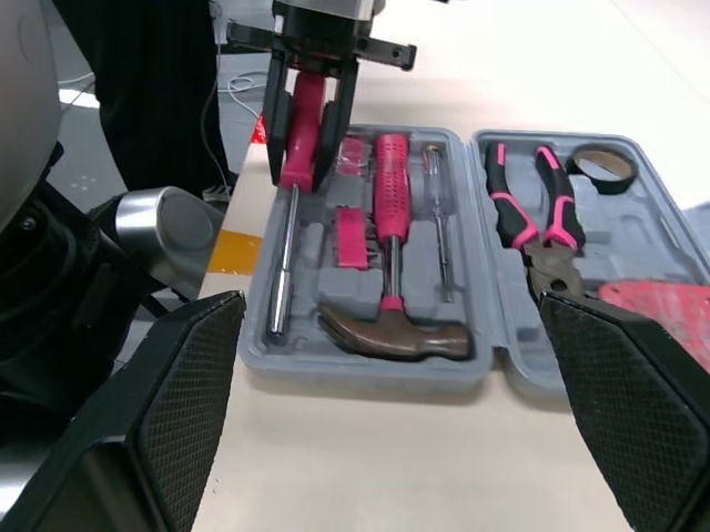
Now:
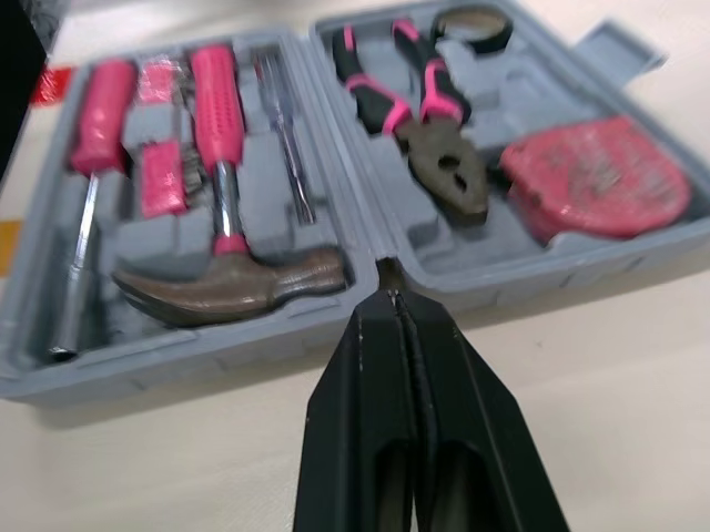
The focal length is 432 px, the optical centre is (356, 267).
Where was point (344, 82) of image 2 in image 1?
[491, 193]
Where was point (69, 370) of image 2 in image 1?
[288, 360]
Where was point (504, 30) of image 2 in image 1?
[629, 176]
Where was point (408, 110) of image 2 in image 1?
[537, 232]
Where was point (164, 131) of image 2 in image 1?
[355, 201]
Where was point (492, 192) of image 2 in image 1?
hidden
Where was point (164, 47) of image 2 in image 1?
[358, 126]
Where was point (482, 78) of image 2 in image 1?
[600, 216]
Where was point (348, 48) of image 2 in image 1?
[499, 164]
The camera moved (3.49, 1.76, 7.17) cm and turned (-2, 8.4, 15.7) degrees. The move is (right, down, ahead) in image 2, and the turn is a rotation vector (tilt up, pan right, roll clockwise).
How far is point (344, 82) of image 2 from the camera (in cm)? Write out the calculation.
Match in image 1: (491, 193)
Lens distortion: small
With the camera's turn undone = (491, 193) rotated by (2, -8.4, -15.7) degrees = (399, 155)
Shift in y = 155 − 82 = 73 px
Pixels from centre = 155 − 267 = -112 px
Depth = (focal length × move down − pixels from centre × move ahead) ÷ shift = (432 × 1.76 − (-112) × 7.17) ÷ 73 = (760.32 − (-803.04)) ÷ 73 = 1563.36 ÷ 73 = 21.4 cm
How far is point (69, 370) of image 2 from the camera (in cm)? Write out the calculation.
Match in image 1: (288, 360)
Lens distortion: small
With the camera's turn undone = (288, 360) rotated by (2, -8.4, -15.7) degrees = (249, 371)
Shift in x = 249 − 69 = 180 px
Pixels from centre = 249 − 356 = -107 px
Depth = (focal length × move right − pixels from centre × move ahead) ÷ shift = (432 × 3.49 − (-107) × 7.17) ÷ 180 = (1507.68 − (-767.19)) ÷ 180 = 2274.87 ÷ 180 = 12.6 cm
